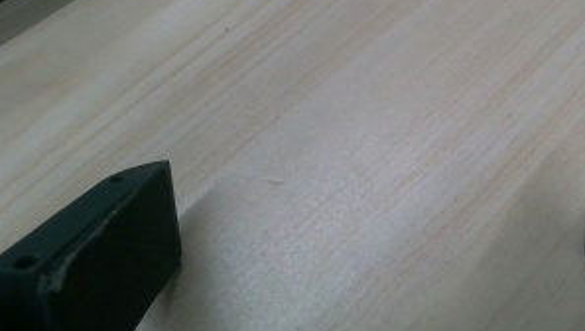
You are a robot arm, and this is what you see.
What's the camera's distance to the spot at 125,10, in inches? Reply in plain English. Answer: From where the picture was taken, the spot at 125,10 is about 6 inches away.
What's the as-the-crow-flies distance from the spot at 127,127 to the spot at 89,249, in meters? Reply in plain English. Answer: The estimated distance from the spot at 89,249 to the spot at 127,127 is 0.07 meters.
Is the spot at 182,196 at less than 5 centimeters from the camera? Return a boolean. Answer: false
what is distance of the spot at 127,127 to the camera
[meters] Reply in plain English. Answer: Looking through the camera, the spot at 127,127 is about 0.13 meters away.
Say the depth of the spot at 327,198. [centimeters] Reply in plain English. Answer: The spot at 327,198 has a depth from the camera of 11 centimeters.
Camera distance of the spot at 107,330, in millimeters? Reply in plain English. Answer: The estimated depth of the spot at 107,330 from the camera is 67 millimeters.
